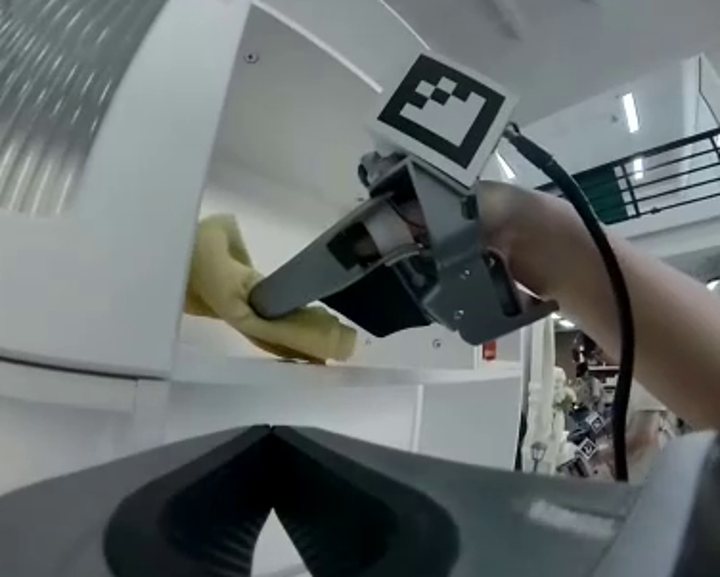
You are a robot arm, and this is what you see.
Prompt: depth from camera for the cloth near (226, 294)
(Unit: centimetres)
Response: 17.1 centimetres

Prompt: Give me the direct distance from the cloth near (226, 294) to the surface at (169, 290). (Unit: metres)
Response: 0.063 metres

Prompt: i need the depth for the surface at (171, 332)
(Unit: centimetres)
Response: 10.6 centimetres

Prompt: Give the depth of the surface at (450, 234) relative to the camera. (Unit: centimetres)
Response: 14.3 centimetres

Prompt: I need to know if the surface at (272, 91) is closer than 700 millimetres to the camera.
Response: yes

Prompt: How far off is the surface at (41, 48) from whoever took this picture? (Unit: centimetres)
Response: 6.0 centimetres

